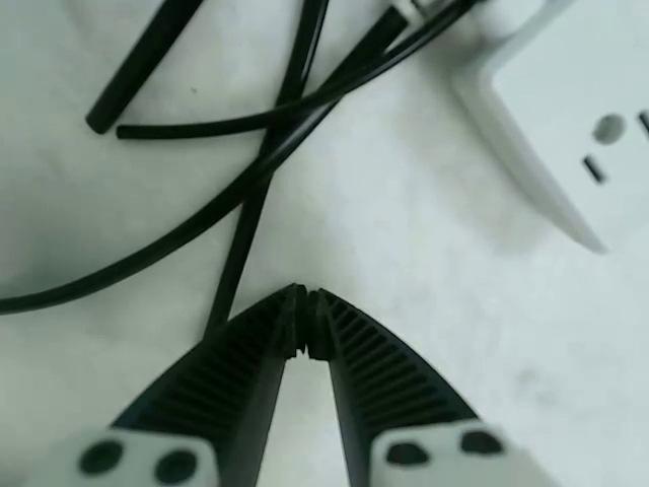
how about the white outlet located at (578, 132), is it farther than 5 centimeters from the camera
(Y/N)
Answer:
Y
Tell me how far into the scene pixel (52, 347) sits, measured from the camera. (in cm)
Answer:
13.7 centimeters
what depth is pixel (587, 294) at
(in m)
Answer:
0.131 meters
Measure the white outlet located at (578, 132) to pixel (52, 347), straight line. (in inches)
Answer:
5.8 inches
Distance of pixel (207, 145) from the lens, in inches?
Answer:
4.6 inches
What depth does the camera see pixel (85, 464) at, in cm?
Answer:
6.5 centimeters
